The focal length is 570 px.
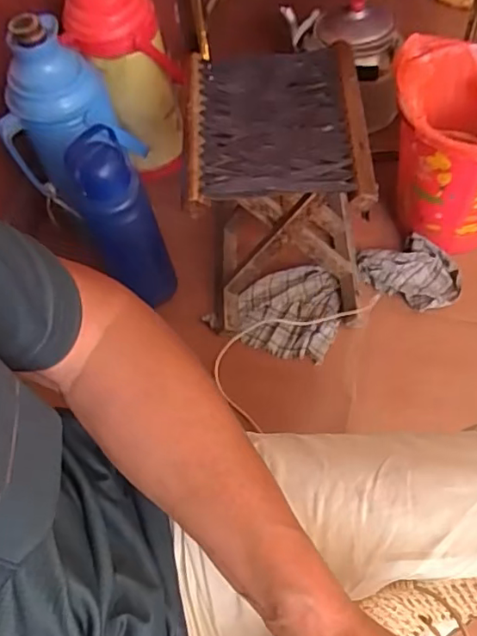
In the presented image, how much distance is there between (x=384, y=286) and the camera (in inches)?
40.10

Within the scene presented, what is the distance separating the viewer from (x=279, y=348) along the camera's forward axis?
3.260 ft

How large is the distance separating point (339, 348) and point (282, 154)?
0.33 m

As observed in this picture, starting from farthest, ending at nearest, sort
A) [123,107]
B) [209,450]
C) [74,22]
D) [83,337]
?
[123,107], [74,22], [83,337], [209,450]

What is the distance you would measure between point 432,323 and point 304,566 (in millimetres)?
764

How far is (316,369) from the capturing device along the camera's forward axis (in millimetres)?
958

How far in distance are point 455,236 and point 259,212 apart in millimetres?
383

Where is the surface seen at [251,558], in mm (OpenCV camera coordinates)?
(8, 137, 300)

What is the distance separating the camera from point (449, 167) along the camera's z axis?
896 mm

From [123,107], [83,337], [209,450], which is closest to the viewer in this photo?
[209,450]

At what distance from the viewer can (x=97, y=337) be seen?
1.169 feet

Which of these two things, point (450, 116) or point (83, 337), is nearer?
point (83, 337)

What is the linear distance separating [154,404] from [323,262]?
739 mm

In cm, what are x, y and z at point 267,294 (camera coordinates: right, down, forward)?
(5.9, -3.1, 105.0)

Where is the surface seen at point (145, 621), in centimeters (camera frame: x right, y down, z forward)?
(-5.8, 19.2, 33.6)

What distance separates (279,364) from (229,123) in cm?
37.7

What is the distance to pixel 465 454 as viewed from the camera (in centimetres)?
37.9

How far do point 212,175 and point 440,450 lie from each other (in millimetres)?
512

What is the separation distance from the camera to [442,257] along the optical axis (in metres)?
1.04

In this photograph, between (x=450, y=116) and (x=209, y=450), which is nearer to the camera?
(x=209, y=450)

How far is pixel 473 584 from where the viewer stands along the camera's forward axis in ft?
1.21

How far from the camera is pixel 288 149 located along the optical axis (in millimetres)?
822
